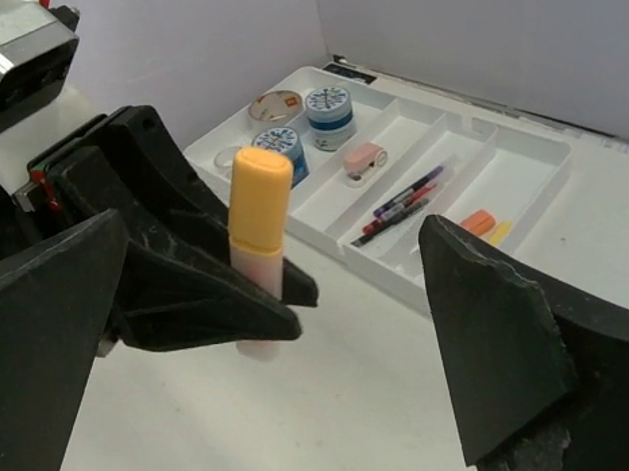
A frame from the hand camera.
| gripper tip distance to the yellow highlighter at (x=261, y=184) | 5.5 centimetres |
